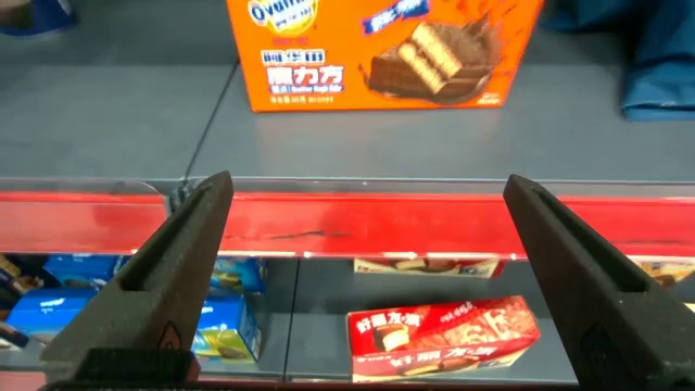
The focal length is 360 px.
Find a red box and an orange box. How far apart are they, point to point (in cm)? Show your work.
Red box: at (452, 337), depth ≈ 46.9 cm
Orange box: at (339, 54), depth ≈ 23.9 cm
Offset in the image plane ≈ 31.9 cm
Depth offset = 46.9 - 23.9 = 23.0 cm
Straight-line distance = sqrt(offset in the image plane^2 + depth offset^2) = sqrt(31.9^2 + 23.0^2) = 39.3 cm
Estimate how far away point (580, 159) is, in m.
0.232
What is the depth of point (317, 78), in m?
0.252
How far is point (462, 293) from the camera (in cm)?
60.8
